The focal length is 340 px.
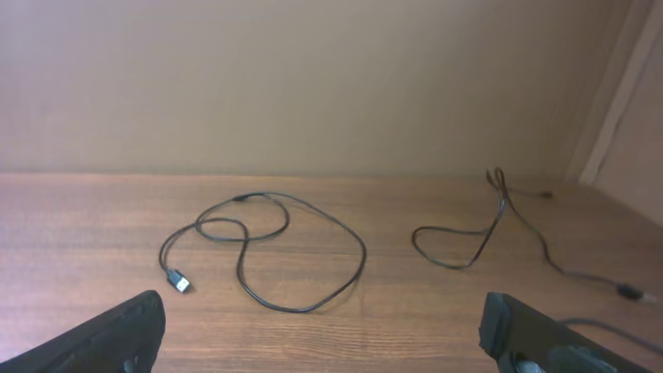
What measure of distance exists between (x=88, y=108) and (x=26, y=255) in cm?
28.4

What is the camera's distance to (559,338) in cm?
6.7

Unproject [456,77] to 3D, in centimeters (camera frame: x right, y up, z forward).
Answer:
(22.0, 18.6, 57.5)

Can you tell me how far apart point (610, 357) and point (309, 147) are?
573mm

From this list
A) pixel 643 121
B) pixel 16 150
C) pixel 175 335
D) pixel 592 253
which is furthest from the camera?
pixel 16 150

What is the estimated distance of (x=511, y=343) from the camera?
0.082 m

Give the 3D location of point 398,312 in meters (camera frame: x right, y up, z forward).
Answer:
(0.071, -0.129, 0.341)

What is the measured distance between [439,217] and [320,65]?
312 mm

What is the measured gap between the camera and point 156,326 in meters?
0.090

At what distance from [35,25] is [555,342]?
72.9cm

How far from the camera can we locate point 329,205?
0.538 meters

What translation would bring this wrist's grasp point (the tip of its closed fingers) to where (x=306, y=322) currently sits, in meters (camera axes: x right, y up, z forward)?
(-0.021, -0.098, 0.230)

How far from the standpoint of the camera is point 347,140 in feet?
2.017

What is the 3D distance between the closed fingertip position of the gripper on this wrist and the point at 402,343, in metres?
0.248

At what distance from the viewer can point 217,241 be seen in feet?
1.435

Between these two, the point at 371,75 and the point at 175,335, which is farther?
the point at 371,75

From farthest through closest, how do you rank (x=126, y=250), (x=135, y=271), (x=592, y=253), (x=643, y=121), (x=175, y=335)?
1. (x=643, y=121)
2. (x=592, y=253)
3. (x=126, y=250)
4. (x=135, y=271)
5. (x=175, y=335)

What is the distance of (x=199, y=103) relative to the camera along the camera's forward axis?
57.8cm

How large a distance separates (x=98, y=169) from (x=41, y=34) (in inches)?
9.08

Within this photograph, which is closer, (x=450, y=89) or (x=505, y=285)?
(x=505, y=285)

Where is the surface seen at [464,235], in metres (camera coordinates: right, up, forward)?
(0.193, -0.071, 0.474)

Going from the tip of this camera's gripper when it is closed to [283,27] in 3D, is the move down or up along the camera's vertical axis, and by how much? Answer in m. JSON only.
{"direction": "up", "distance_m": 0.286}

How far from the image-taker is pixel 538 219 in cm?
52.1

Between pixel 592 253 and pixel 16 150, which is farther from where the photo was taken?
pixel 16 150

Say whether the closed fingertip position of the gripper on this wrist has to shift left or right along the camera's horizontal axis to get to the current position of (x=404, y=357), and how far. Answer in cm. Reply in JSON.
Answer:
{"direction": "right", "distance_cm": 6.7}

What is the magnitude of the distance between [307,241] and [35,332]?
28.4 cm

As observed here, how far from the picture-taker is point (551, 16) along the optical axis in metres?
0.539
